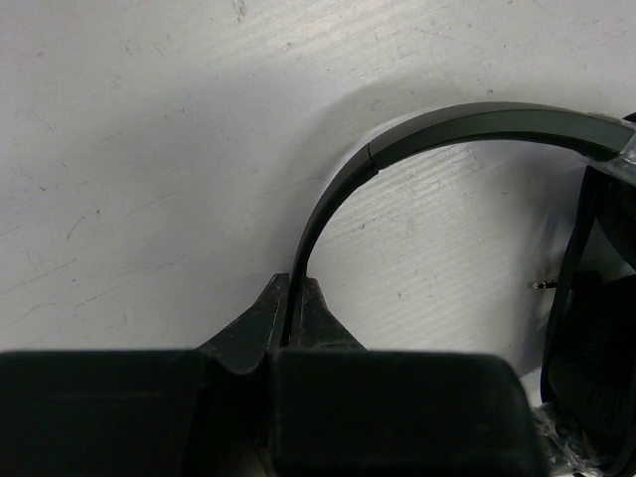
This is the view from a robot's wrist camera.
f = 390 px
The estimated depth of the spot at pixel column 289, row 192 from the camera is 14.2 centimetres.
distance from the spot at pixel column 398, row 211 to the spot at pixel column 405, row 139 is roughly 4.8 centimetres
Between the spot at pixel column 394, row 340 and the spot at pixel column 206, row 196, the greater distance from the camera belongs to the spot at pixel column 394, row 340.
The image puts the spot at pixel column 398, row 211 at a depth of 14.8 centimetres.
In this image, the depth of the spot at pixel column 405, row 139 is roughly 10.4 centimetres.
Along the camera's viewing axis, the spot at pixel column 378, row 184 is 14.4 centimetres out.
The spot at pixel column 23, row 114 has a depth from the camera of 12.4 centimetres.
